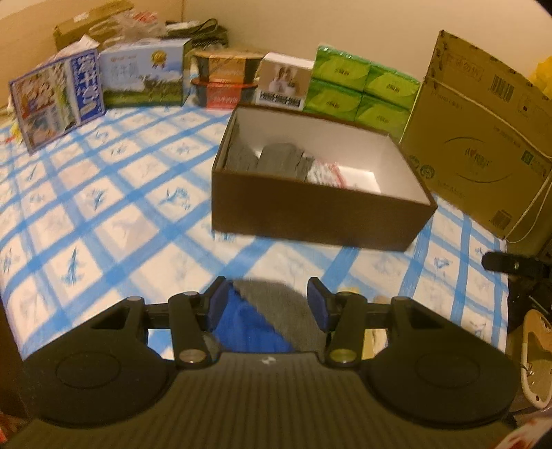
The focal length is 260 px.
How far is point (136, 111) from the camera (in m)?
0.657
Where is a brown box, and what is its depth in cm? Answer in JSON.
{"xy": [250, 203], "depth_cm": 34.5}
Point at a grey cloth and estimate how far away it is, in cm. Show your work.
Location: (284, 307)
Edges: (272, 325), (302, 294)
Span in pixels = √((302 − 272)² + (325 − 294)²) = 43 px
True span ≈ 4.9 cm
Depth = focal length × true span / span in pixels = 260 × 4.9 / 43 = 29.6 cm
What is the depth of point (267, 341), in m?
0.265
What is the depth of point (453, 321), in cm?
32.8
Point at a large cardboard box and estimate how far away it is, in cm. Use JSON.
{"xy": [476, 141], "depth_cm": 43.3}
